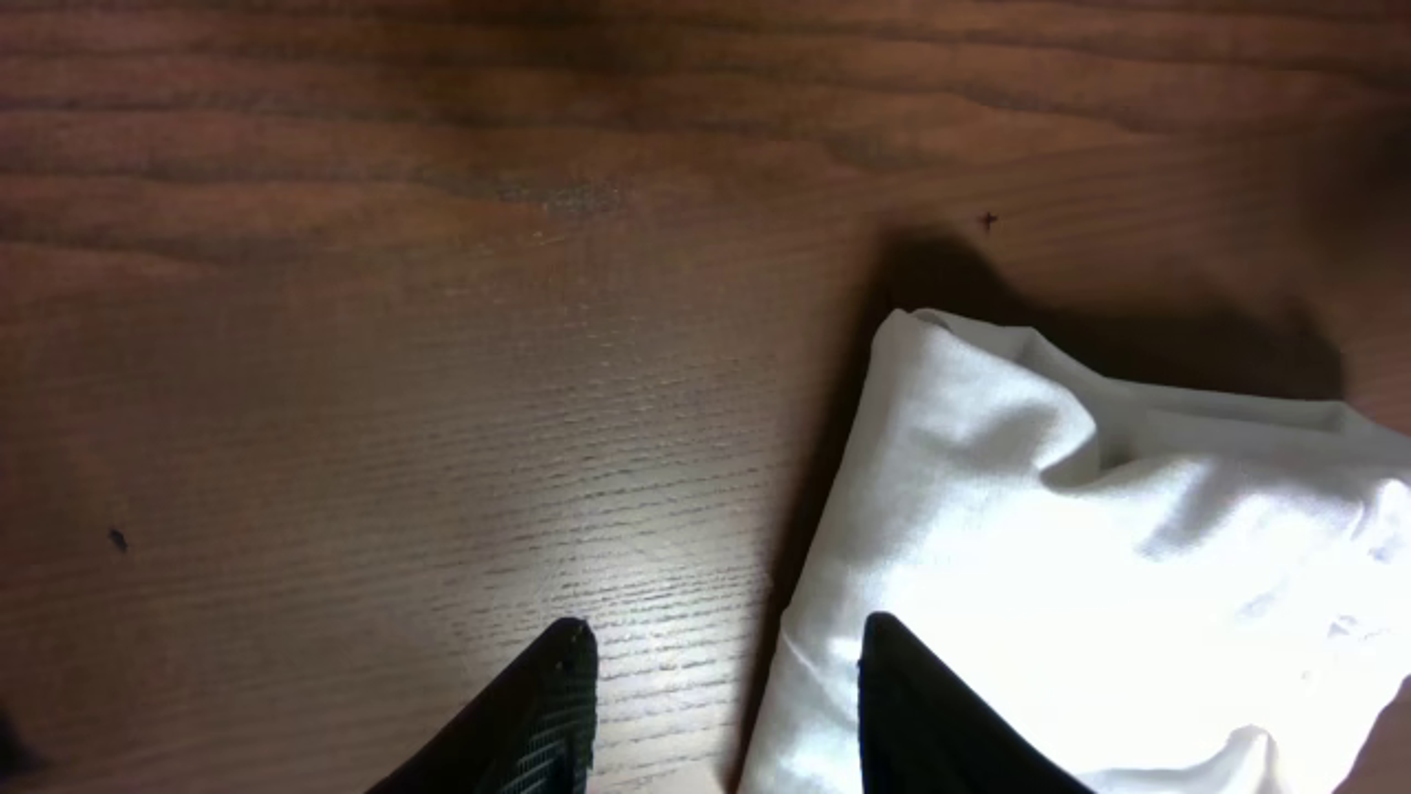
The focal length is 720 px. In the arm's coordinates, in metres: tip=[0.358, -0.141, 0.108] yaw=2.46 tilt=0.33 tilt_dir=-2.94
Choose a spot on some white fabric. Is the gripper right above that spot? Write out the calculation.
White fabric: at (1129, 541)
Going straight down, the gripper lands at: (623, 433)
Error right in the image ≈ 0.130 m
Error up in the image ≈ -0.023 m
Image right, in the arm's axes = (cos(yaw), sin(yaw)) = (cos(2.46), sin(2.46)) = (-0.777, 0.630)
Image up, in the arm's axes = (-sin(yaw), cos(yaw)) = (-0.630, -0.777)
Move = error right · image right + error up · image up = 0.130 · (-0.777, 0.630) + (-0.023) · (-0.630, -0.777) = (-0.087, 0.100) m
Target = tip + move = (0.358, -0.141) + (-0.087, 0.100) = (0.271, -0.041) m
Length of the move = √((-0.087)² + 0.100²) = 0.133 m
Lined up (within 0.02 m)? 0.133 ≥ 0.02, so no
